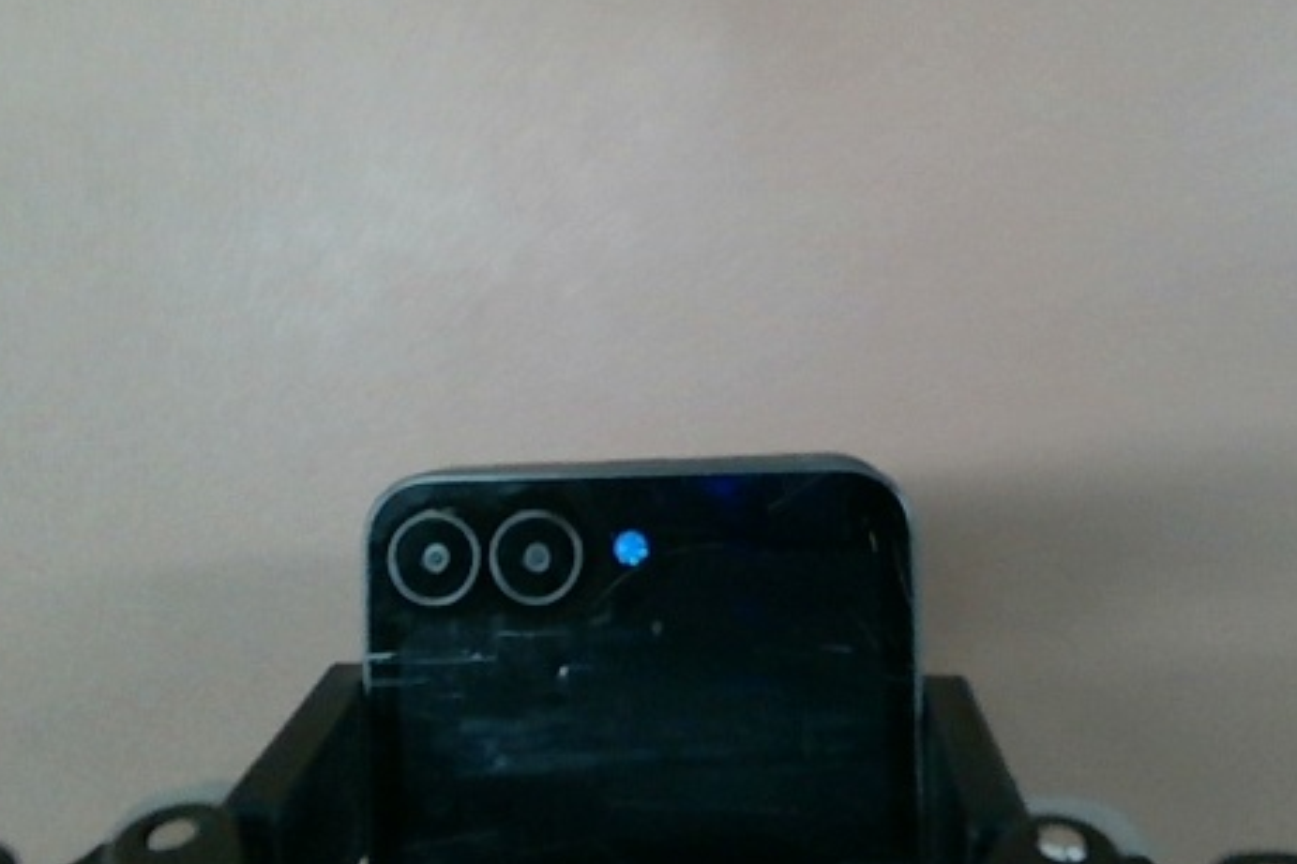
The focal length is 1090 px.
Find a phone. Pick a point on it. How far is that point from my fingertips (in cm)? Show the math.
Where the fingertips would meet: pixel (658, 716), depth ≈ 16.4 cm
Phone: pixel (645, 688), depth ≈ 13.8 cm
Forward = object depth - fingertip depth = 13.8 - 16.4 = -2.6 cm
Right of the fingertips ≈ 0.0 cm
Down from the fingertips ≈ -1.3 cm
Total distance = √(forward² + right² + down²) = √((-2.6)² + 0.0² + (-1.3)²) = 2.9 cm
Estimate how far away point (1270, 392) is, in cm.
27.1
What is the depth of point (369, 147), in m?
0.268
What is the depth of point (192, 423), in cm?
26.5
